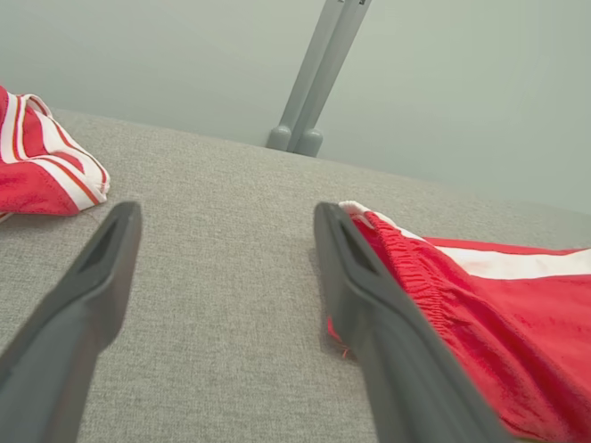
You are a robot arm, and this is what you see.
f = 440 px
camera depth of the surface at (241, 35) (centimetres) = 60.8
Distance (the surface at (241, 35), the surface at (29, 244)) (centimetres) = 48.6
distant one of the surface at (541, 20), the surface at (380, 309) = surface at (541, 20)
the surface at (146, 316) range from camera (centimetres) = 22.5
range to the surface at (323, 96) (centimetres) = 71.2
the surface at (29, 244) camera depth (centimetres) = 22.1
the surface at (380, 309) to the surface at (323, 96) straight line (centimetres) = 66.5
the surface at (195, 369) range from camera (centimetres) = 21.8
